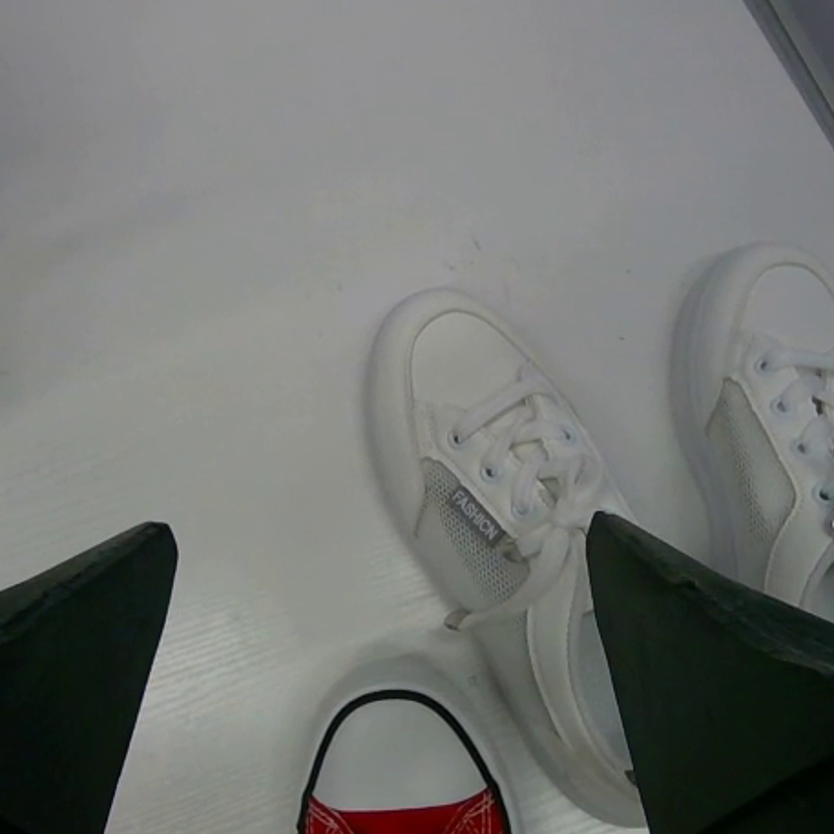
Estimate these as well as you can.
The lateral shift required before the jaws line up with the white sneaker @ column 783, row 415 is 0.156 m right.
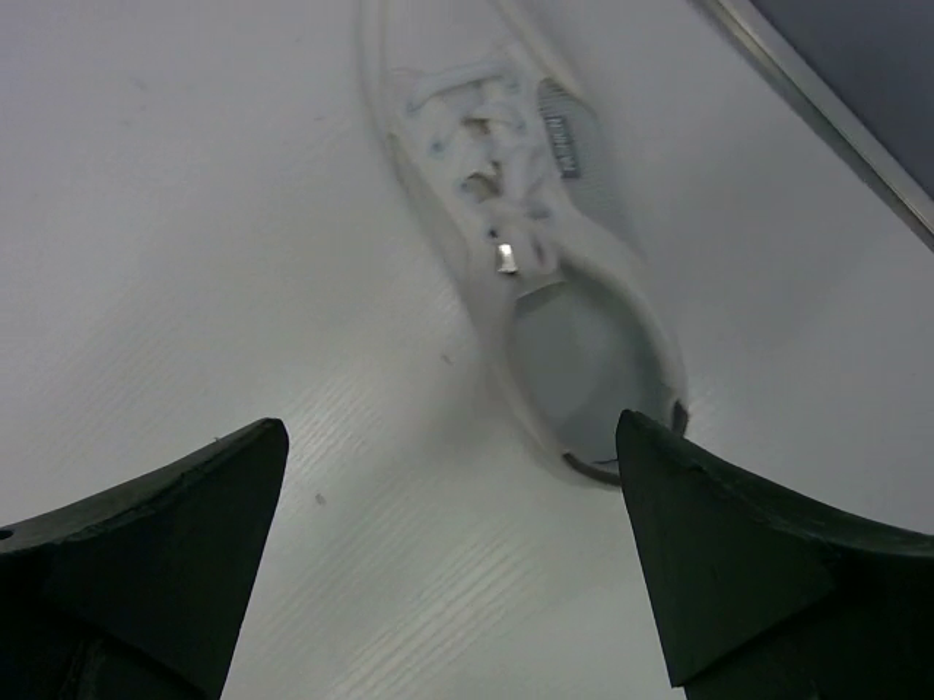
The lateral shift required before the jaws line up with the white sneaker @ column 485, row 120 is 0.011 m right.
